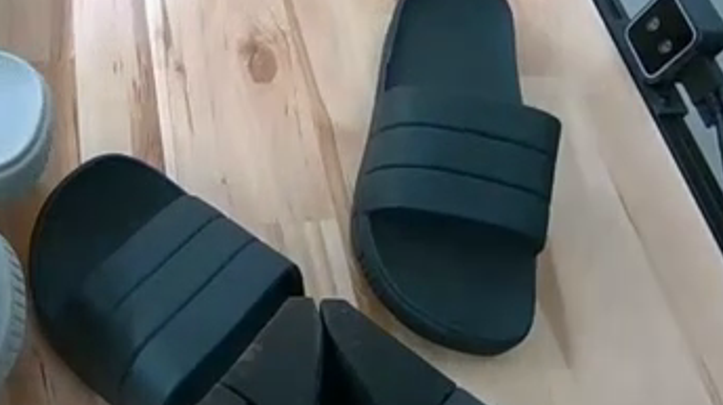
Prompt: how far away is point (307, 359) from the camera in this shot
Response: About 80 mm from the camera.

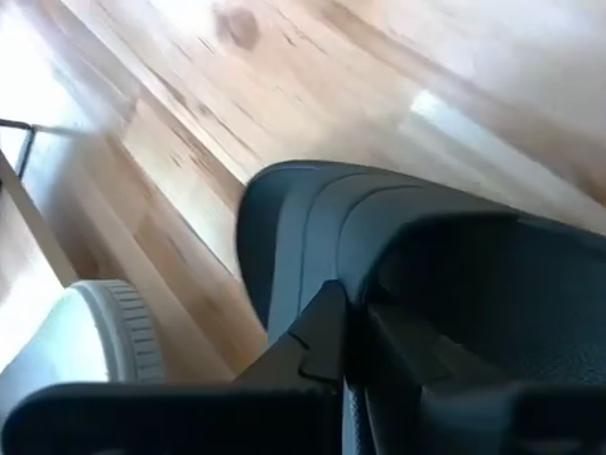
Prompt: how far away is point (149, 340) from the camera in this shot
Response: About 179 mm from the camera.

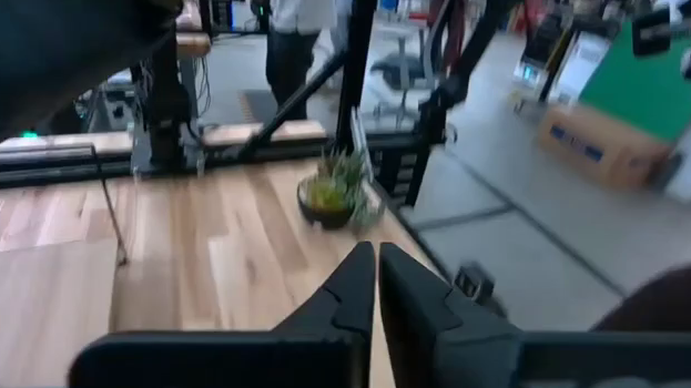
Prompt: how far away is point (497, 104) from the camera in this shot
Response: About 4150 mm from the camera.

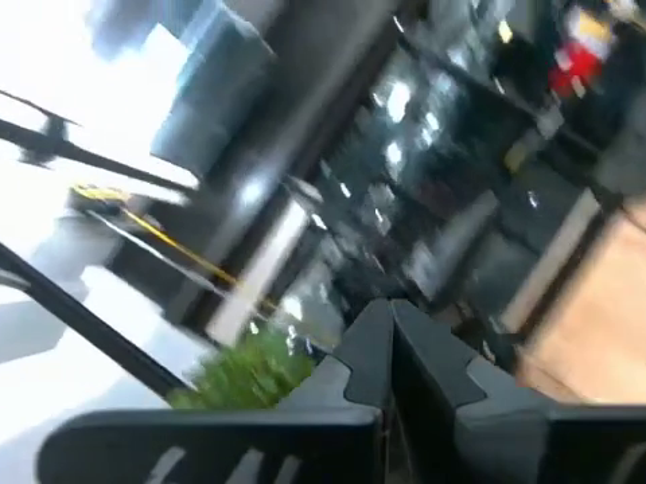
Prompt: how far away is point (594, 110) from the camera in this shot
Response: About 3150 mm from the camera.

